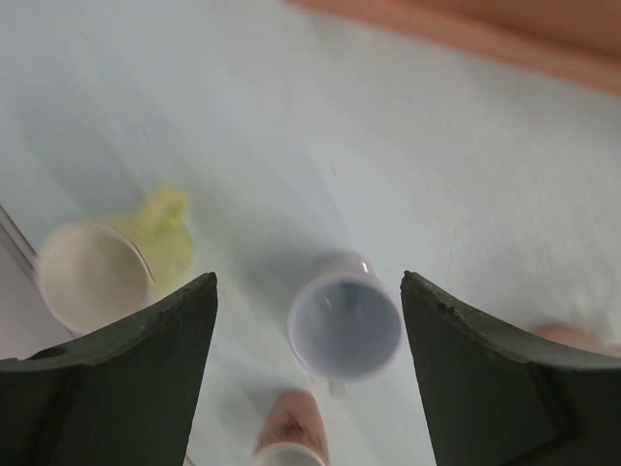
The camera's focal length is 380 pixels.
Moving the yellow mug seen at (x=98, y=273) away from the photo's centre by pushing: which side is the pusher on, right or left?
right
If this camera image were flipped horizontally once, which side of the yellow mug seen at (x=98, y=273) would the lavender mug seen at (x=344, y=325) be on: right or left?
left
